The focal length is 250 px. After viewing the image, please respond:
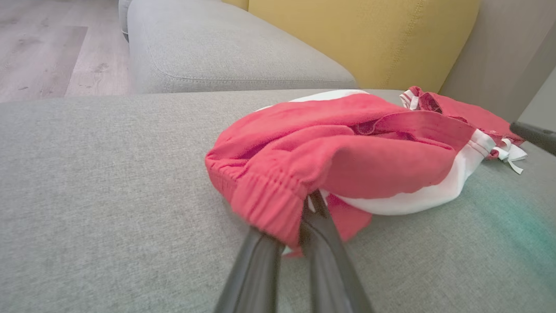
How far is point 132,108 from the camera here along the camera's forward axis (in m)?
0.291

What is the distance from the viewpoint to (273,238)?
2.96 inches

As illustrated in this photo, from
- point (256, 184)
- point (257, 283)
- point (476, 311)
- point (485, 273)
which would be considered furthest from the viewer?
point (485, 273)

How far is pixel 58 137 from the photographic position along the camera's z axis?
0.730 ft

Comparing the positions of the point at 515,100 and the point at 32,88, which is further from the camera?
the point at 32,88

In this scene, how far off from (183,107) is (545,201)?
0.463 meters

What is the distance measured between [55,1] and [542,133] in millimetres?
3259

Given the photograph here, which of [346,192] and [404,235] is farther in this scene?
[404,235]

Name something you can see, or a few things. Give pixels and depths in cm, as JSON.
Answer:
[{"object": "yellow backrest", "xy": [363, 19], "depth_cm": 74.2}]

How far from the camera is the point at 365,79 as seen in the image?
75.9 centimetres

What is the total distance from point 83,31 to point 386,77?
6.275 ft

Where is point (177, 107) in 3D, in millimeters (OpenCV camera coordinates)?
(-118, -58, 306)

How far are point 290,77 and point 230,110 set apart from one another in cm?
33.0

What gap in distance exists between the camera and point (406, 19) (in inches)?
25.11

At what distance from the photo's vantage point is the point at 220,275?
146 millimetres

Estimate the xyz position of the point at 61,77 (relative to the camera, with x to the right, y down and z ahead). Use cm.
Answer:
(-93.5, -34.1, 110.7)

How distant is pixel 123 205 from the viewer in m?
0.172

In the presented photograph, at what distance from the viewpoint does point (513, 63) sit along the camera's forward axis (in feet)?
2.223
